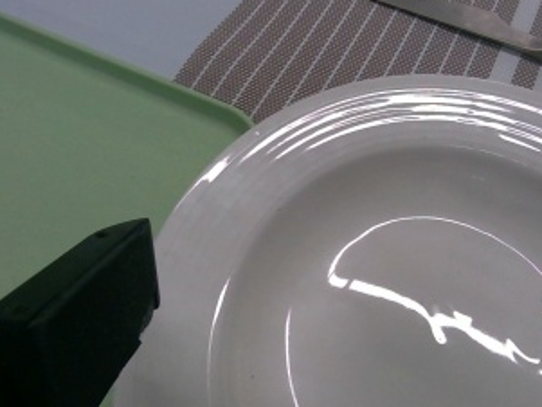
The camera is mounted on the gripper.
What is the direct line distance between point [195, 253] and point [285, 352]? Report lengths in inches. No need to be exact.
2in.
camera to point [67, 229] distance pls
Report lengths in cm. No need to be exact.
19cm.
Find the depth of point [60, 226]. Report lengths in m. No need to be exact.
0.19m.
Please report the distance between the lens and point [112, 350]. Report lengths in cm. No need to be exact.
7cm.
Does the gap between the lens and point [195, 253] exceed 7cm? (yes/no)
Yes.
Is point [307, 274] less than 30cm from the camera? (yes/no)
Yes.
